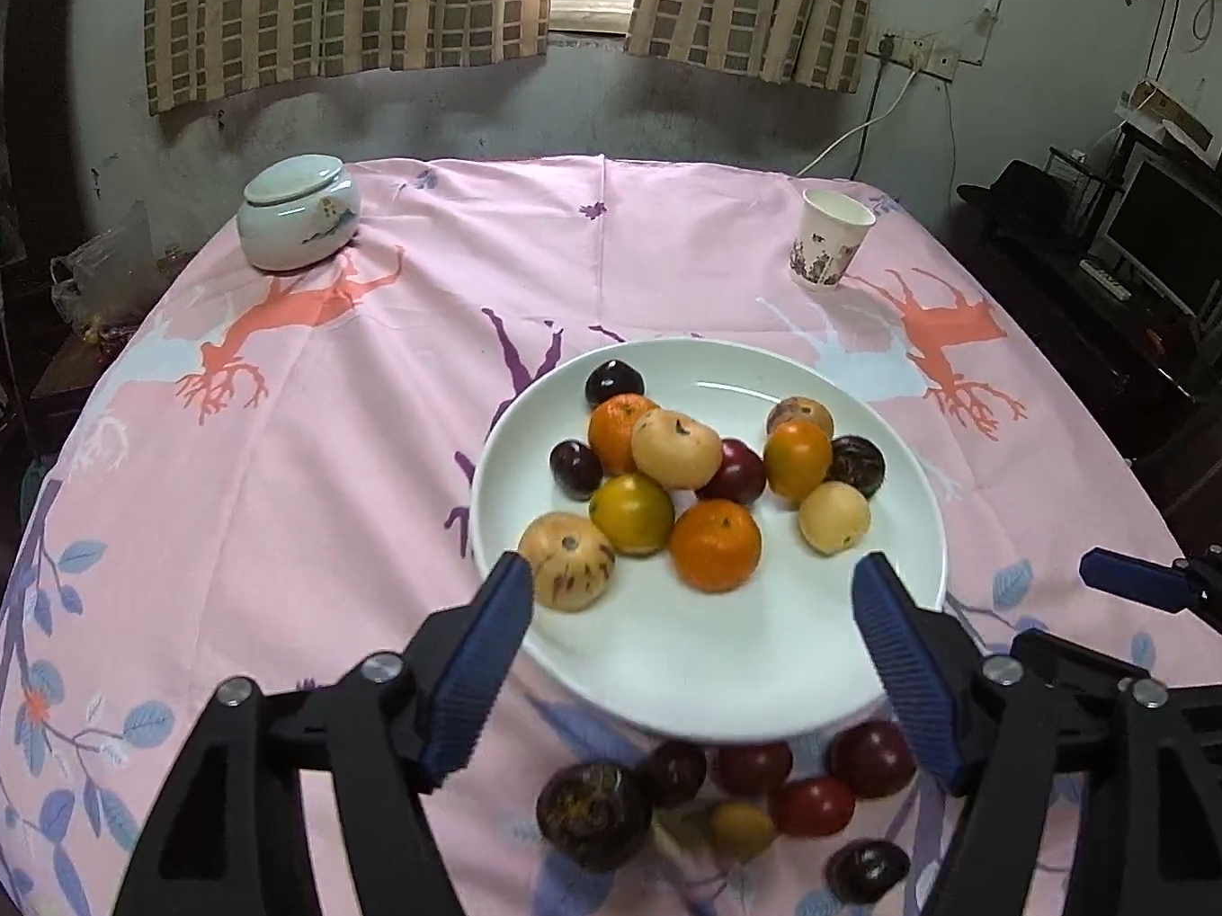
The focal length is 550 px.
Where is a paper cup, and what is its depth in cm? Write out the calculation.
Location: (837, 223)
Edge pixels: (797, 233), (858, 247)
Apparent size = √((858 − 797)² + (247 − 233)²) = 63 px
True size ≈ 5.7 cm
Distance from the camera = focal length × true size / apparent size = 550 × 5.7 / 63 = 49.8 cm
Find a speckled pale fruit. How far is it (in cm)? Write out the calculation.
Location: (833, 515)
Edge pixels: (808, 543), (859, 493)
Apparent size = √((859 − 808)² + (543 − 493)²) = 71 px
True size ≈ 3.8 cm
Distance from the camera = focal length × true size / apparent size = 550 × 3.8 / 71 = 29.4 cm
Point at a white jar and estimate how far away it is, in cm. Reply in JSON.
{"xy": [298, 215], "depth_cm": 38.7}
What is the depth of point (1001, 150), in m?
1.176
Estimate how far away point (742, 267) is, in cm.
51.6
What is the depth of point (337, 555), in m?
0.245
